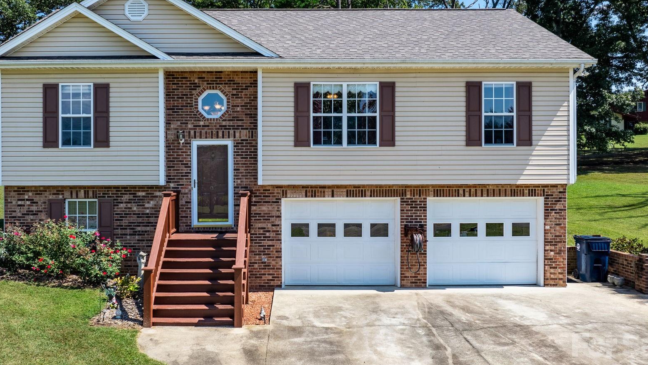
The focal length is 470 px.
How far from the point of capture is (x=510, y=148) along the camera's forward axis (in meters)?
11.1

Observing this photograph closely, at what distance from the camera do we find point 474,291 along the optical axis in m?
11.0

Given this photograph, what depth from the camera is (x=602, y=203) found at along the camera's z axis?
1944cm

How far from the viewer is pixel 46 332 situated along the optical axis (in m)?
7.16

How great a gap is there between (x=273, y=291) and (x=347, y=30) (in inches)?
273

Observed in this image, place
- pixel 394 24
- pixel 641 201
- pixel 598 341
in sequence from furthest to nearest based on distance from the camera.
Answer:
pixel 641 201 > pixel 394 24 > pixel 598 341

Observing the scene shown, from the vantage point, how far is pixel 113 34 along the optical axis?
1026 cm

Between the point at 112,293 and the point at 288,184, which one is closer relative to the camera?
the point at 112,293

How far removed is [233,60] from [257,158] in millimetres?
2237

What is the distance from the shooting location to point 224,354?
23.6 ft

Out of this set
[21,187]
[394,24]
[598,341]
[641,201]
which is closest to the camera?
[598,341]

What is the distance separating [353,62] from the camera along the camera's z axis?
34.1 ft

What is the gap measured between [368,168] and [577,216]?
10445mm

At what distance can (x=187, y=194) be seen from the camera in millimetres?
10619

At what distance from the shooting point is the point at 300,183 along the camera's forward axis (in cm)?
1070

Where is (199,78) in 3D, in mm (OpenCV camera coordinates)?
(-2871, -2397, 10585)

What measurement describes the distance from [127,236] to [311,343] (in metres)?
5.27

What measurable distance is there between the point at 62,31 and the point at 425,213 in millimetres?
9290

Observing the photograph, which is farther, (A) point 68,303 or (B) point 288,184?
(B) point 288,184

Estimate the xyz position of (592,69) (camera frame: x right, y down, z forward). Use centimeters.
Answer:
(1547, -656, 2863)

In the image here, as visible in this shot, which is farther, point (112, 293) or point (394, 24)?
point (394, 24)

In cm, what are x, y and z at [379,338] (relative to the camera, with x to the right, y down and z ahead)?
(91, 260, 810)

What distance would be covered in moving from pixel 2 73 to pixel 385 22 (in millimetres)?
9686
